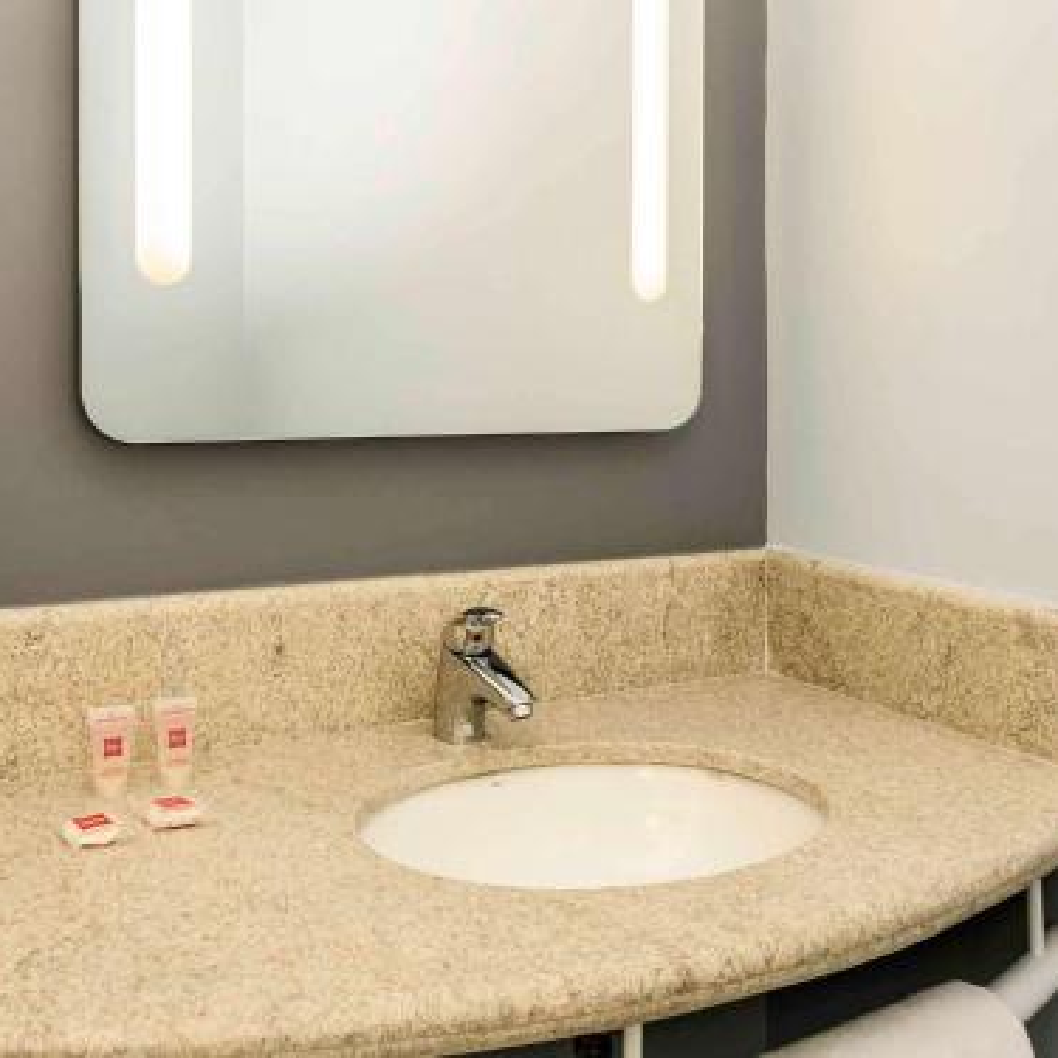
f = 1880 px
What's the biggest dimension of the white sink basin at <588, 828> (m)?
around 0.46 metres
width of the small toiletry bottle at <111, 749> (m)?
around 0.04 metres
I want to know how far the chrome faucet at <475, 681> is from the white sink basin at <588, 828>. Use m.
around 0.19 metres
